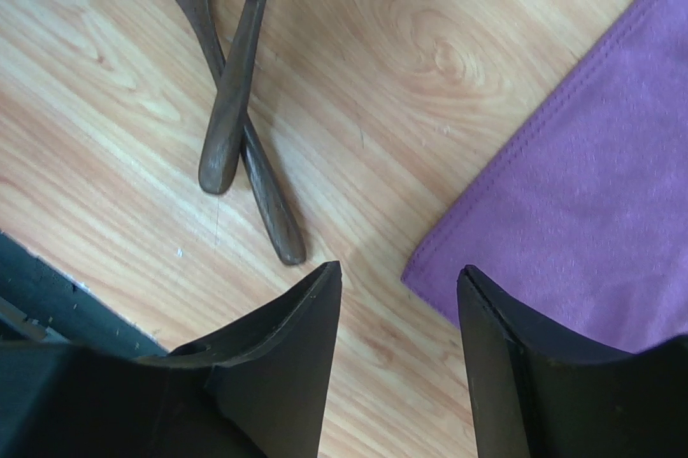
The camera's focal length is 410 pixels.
Input: lateral offset of the large square purple cloth napkin at x=667, y=172 from the gripper fingers (mm)? Leave out the unit. Count left as positive.
Output: -110
Input: Measured only along the gripper's pointing direction, how far away from the fingertips is the large square purple cloth napkin at x=667, y=172 (mm)? Leave out the unit.
Output: 41
